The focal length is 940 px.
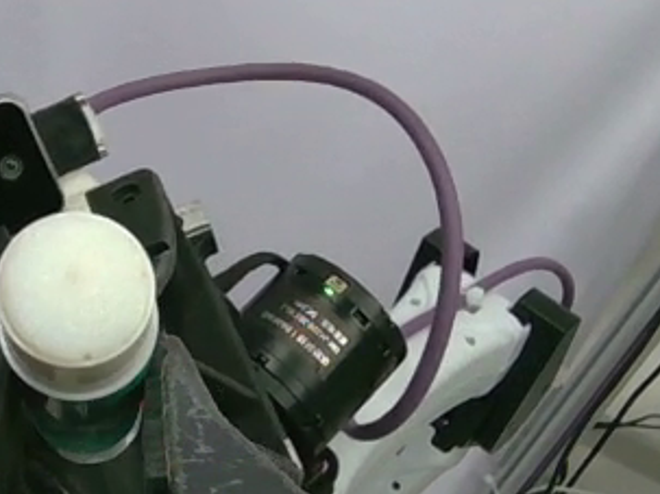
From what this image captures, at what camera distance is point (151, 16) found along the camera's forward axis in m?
0.765

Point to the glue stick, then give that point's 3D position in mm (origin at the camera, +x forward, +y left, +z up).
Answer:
[79, 303], at (98, 27, -6)

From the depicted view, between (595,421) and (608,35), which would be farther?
(595,421)

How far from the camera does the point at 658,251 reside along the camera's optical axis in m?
0.892

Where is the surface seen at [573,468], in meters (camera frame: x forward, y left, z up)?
(0.936, -0.218, -0.206)

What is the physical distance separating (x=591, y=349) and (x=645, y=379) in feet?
0.195

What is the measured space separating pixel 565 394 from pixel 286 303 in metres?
0.608

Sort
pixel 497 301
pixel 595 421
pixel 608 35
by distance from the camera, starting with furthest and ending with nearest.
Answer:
pixel 595 421, pixel 608 35, pixel 497 301

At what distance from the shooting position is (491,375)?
21.32 inches

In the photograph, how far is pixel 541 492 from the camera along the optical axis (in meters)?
0.918

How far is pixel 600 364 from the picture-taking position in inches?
34.60

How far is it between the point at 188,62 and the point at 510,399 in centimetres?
39.5

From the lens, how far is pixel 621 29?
852 millimetres

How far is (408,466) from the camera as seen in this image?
1.882ft

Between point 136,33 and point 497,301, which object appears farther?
point 136,33

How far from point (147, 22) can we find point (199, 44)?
0.155 ft

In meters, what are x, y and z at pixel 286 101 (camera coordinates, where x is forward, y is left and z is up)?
(0.806, 0.040, 0.124)

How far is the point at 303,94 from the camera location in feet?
2.645
